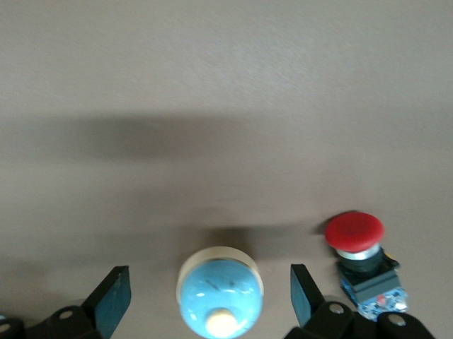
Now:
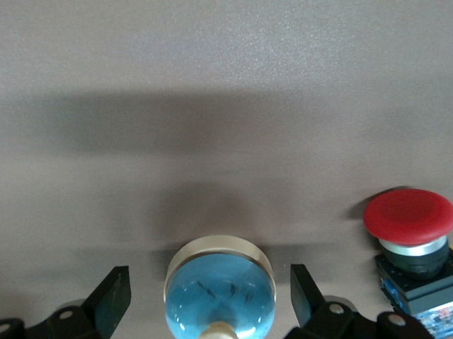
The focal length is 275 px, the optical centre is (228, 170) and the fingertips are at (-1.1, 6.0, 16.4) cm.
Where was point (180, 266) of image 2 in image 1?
[191, 269]
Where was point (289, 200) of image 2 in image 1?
[272, 220]
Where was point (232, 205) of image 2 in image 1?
[230, 224]
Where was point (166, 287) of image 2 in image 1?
[180, 284]
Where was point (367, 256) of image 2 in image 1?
[329, 262]
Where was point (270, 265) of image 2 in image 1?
[258, 269]
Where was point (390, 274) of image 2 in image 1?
[345, 274]
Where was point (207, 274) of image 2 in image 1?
[213, 275]
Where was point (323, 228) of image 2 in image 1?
[297, 241]
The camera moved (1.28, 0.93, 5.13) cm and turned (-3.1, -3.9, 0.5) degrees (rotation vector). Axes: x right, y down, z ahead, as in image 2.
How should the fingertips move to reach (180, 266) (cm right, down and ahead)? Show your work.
In image 1: (191, 269)
Lens distortion: small
With the camera's turn undone = (191, 269) rotated by (3.1, 3.9, -0.5) degrees = (211, 252)
Shift in x = 211 - 180 = 31 px
Pixels from centre = 211 - 228 = -17 px
Depth = (focal length * move right - pixels from centre * move ahead) / shift = (275 * 1.28 - (-17) * 5.13) / 31 = (352 - (-87.21)) / 31 = 439.21 / 31 = 14.2 cm
Right of the camera = (x - centre x) * depth / focal length = (180 - 228) * 14.2 / 275 = -2.5 cm
Down from the camera = (y - centre y) * depth / focal length = (266 - 170) * 14.2 / 275 = 5.0 cm
Offset = (right, down, depth) - fingertips = (-2.5, 5.0, 14.2) - (-1.1, 6.0, 16.4) = (-1.4, -1.0, -2.2) cm
Between the fingers? maybe
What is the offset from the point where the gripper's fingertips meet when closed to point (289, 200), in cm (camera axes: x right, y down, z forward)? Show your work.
In image 1: (272, 220)
Lens distortion: small
With the camera's turn undone = (272, 220) rotated by (3.1, 3.9, -0.5) degrees = (291, 205)
Shift in y = 205 - 200 = 5 px, too small to triangulate
Estimated depth ≈ 14.7 cm
Right of the camera = (x - centre x) * depth / focal length = (289 - 228) * 14.7 / 275 = 3.3 cm
Down from the camera = (y - centre y) * depth / focal length = (200 - 170) * 14.7 / 275 = 1.6 cm
Offset = (right, down, depth) - fingertips = (3.3, 1.6, 14.7) - (-1.1, 6.0, 16.4) = (4.4, -4.4, -1.7) cm
Between the fingers? no
